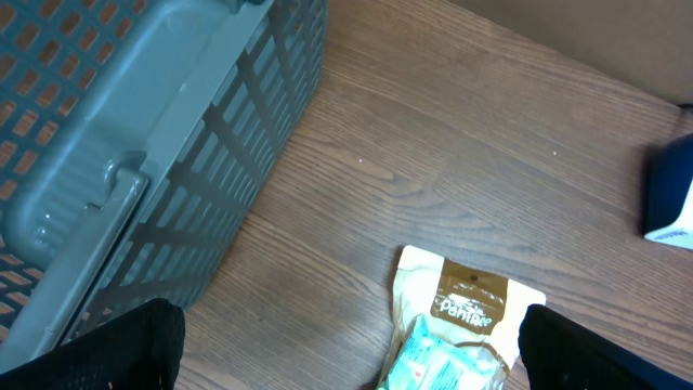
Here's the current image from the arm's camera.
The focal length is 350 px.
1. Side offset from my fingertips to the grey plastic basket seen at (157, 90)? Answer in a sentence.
The off-center distance of the grey plastic basket from the gripper centerline is 0.233 metres left.
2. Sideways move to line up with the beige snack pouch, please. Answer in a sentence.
I need to move sideways to line up with the beige snack pouch, and the move is 0.124 metres right.
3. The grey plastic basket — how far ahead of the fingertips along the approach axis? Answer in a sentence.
The gripper's remaining advance to be level with the grey plastic basket is 0.369 metres.
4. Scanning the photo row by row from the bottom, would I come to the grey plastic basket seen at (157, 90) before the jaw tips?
No.
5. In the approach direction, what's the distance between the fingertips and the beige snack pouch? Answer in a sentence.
Depth-wise, along the approach, the beige snack pouch lies in front of the fingers by 0.200 metres.
